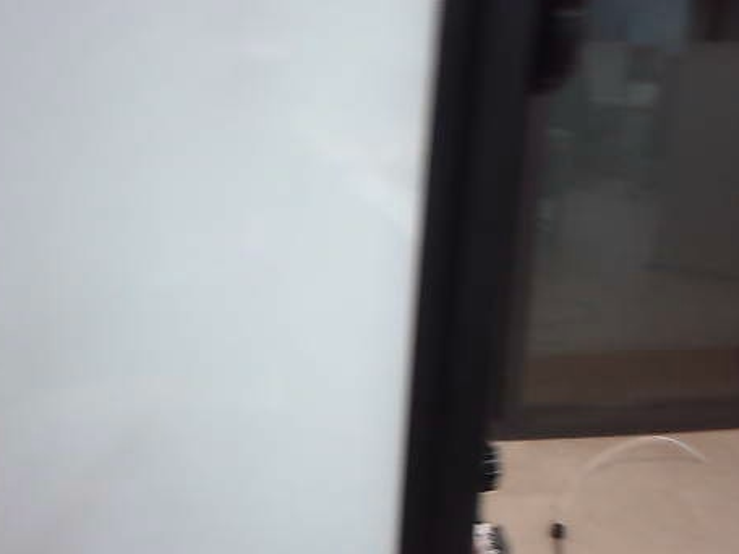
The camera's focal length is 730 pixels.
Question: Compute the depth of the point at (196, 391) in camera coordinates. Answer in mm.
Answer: About 335 millimetres.

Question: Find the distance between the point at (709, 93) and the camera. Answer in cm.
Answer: Its depth is about 209 centimetres.

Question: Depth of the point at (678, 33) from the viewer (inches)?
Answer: 80 inches.

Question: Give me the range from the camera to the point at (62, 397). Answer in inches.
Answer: Estimated at 13 inches.

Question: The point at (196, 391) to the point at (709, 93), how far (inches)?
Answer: Around 83 inches, point to point.

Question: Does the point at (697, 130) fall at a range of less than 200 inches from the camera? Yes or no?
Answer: yes

